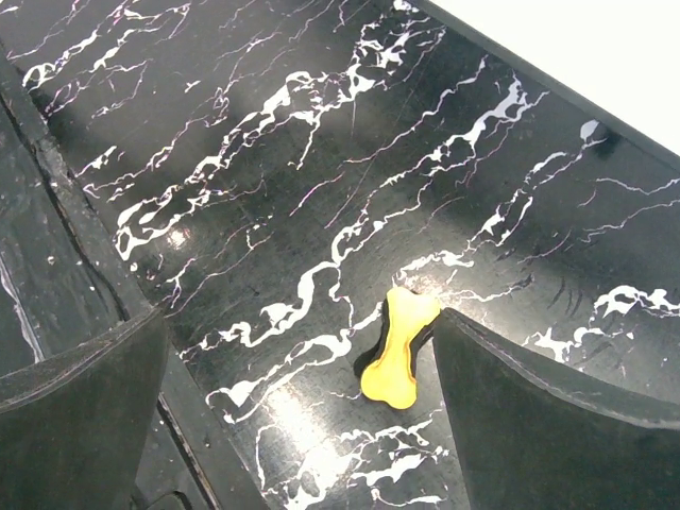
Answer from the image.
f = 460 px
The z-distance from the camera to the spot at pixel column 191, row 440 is 31.9 cm.
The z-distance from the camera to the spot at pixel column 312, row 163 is 36.4 cm.
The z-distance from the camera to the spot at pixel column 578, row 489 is 7.2 cm.
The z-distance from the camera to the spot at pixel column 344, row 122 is 37.0 cm.
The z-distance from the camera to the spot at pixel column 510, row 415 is 9.5 cm.
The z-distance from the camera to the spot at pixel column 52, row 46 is 44.3 cm.
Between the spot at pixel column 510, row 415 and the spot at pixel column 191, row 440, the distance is 28.2 cm.
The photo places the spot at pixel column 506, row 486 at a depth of 9.7 cm.
